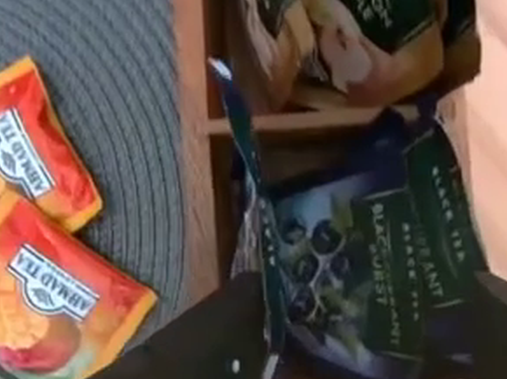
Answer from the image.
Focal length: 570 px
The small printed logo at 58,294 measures 17 mm across.
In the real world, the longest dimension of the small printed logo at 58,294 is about 31 mm.
